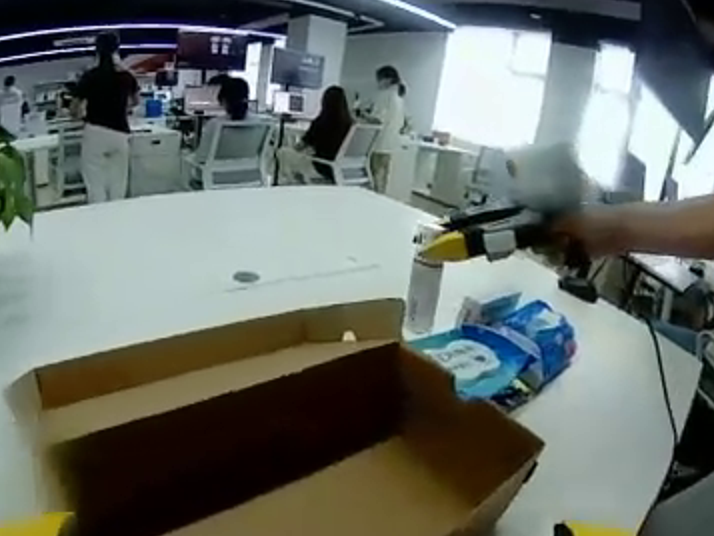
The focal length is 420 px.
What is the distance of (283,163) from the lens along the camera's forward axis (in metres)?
3.386

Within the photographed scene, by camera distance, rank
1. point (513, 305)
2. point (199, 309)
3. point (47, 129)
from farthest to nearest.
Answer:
point (47, 129) > point (513, 305) > point (199, 309)

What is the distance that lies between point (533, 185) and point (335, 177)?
273.9 cm

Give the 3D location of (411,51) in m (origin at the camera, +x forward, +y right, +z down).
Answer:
(5.321, 0.795, -3.050)

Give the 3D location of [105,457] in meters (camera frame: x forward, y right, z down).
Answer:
(0.202, -0.152, 0.110)

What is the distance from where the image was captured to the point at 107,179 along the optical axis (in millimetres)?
2393

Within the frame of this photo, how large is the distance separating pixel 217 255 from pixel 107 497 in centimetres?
52.5

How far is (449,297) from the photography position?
685 millimetres

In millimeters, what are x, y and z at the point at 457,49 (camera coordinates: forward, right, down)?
(4895, 1336, -2892)

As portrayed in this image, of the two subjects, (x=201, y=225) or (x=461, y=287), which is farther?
(x=201, y=225)

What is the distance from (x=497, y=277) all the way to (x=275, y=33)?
650.8 cm

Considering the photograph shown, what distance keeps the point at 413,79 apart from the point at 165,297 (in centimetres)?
558.3

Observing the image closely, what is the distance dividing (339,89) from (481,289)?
8.756 feet

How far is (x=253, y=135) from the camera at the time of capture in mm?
2609

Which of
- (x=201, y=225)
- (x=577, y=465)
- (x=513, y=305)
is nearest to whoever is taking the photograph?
(x=577, y=465)

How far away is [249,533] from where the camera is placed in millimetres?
243

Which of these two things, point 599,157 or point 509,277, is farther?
point 599,157

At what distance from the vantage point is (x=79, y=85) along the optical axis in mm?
2072

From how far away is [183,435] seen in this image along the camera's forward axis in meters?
0.238

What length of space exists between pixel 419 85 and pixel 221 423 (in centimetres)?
573.2

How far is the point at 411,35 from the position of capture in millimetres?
5287

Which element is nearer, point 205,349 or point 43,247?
point 205,349

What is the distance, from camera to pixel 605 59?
3608mm
